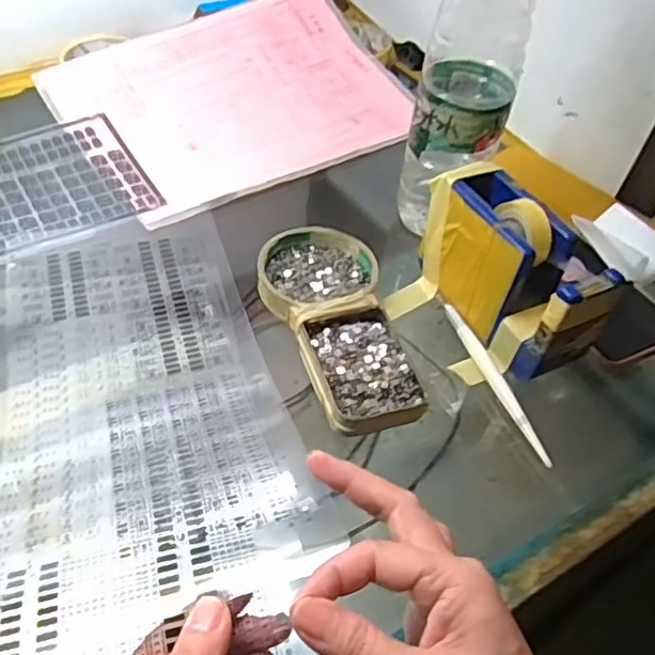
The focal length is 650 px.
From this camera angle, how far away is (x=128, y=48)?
641 mm

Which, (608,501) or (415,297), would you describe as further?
(415,297)

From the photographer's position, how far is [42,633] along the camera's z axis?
0.249m

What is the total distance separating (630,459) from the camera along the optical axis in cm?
62.2

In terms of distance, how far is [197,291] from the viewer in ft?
1.528

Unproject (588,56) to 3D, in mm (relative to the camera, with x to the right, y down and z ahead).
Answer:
(212, -220, 567)

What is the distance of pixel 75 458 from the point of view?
34.1 centimetres

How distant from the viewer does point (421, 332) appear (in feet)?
2.138

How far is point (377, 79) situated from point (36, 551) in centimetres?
56.1

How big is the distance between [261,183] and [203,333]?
17.6cm

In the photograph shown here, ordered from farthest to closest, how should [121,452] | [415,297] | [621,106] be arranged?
[621,106] → [415,297] → [121,452]

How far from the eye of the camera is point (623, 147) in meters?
0.564

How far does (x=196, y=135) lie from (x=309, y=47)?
171mm

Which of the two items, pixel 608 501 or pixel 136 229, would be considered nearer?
pixel 608 501

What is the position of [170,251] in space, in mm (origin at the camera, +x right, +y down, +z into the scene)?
(-119, -56, 495)

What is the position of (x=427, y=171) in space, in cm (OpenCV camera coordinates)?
(7.5, -11.6, 51.0)

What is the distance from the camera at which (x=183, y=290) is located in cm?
46.6

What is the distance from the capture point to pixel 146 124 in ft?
1.985

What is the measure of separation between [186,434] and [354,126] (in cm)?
38.3

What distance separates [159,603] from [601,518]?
0.255m

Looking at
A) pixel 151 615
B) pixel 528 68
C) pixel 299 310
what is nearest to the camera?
pixel 151 615

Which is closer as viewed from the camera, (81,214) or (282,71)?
(81,214)

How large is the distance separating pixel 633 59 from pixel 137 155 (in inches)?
15.98
